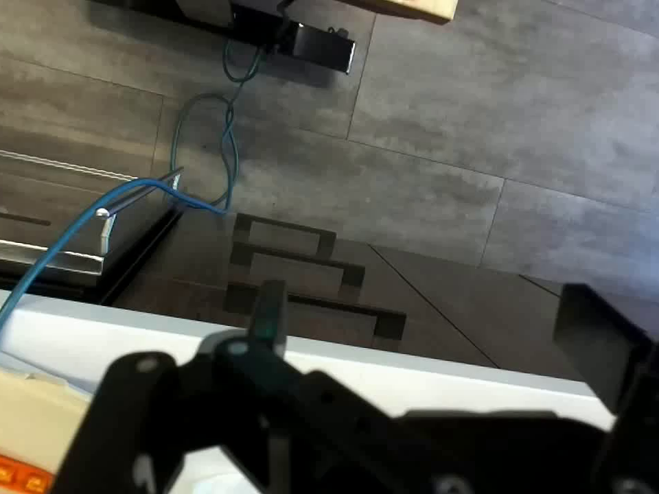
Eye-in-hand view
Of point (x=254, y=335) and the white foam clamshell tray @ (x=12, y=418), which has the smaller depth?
point (x=254, y=335)
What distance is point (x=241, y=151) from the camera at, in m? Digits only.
1.281
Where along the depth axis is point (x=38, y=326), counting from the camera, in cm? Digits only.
43.2
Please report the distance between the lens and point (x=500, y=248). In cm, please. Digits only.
146.9
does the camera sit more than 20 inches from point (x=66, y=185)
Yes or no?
yes
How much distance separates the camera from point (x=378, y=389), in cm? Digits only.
49.5
